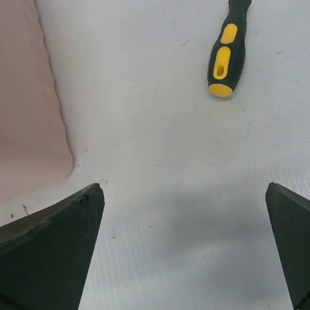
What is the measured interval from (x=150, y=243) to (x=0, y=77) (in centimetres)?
17.4

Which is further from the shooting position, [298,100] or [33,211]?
[33,211]

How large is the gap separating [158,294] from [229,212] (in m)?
0.092

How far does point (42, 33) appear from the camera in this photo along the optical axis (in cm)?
33.1

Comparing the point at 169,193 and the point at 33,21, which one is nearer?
the point at 169,193

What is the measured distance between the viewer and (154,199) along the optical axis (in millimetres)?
252

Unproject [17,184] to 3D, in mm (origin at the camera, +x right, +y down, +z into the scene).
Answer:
(-110, 24, 238)

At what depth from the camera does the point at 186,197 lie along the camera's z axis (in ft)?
0.798

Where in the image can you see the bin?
(4, 103)

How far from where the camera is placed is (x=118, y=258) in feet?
0.831

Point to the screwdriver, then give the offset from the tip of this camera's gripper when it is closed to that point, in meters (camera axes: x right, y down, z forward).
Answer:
[224,55], offset (0.041, -0.101, 0.076)

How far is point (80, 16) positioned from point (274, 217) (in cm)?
29.8

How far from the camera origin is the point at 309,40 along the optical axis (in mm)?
233

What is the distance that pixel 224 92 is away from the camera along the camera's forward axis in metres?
0.232

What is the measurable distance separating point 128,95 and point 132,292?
18.2 cm

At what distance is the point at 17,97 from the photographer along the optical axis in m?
0.225

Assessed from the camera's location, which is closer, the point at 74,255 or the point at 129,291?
the point at 74,255

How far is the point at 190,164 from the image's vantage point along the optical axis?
24.8 centimetres

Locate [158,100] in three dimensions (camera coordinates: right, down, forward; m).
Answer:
(0.004, -0.051, 0.269)
